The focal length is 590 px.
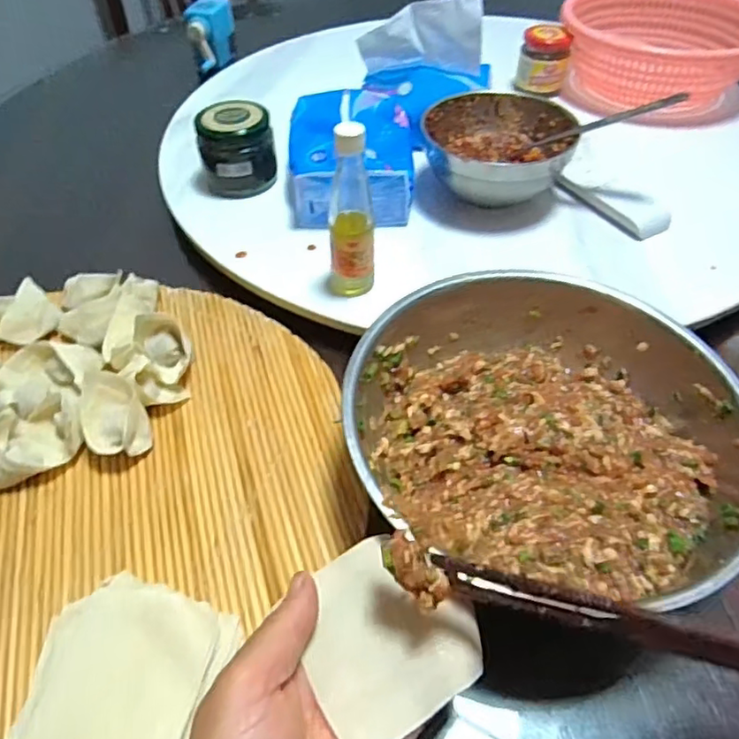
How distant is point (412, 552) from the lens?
0.855ft

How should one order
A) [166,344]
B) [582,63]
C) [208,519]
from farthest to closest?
[582,63] > [166,344] > [208,519]

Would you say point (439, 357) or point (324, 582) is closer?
point (324, 582)

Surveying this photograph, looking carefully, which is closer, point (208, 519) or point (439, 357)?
point (208, 519)

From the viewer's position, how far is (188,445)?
15.74 inches

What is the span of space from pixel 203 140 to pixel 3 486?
338 mm

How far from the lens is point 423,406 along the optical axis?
1.326ft

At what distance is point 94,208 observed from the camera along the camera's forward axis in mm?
729

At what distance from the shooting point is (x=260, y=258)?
508 millimetres

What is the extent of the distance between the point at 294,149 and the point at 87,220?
0.342 metres

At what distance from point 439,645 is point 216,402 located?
0.226m

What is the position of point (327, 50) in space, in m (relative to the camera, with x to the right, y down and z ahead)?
(-0.055, -0.422, 0.760)

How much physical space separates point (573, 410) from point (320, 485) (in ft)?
0.557

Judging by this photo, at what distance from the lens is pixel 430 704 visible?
10.49 inches

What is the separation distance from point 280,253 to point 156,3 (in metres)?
1.379

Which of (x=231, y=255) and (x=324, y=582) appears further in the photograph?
(x=231, y=255)

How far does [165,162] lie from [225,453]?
0.364m

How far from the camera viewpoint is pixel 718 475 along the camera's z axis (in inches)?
13.87

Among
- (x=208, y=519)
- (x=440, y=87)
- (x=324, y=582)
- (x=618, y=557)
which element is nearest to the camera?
(x=324, y=582)

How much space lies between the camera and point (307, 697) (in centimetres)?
26.2

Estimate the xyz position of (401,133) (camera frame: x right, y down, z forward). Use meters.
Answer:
(0.031, -0.231, 0.569)

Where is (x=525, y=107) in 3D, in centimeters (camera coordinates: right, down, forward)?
(14.8, -25.0, 56.1)

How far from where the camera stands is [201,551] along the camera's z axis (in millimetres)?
353
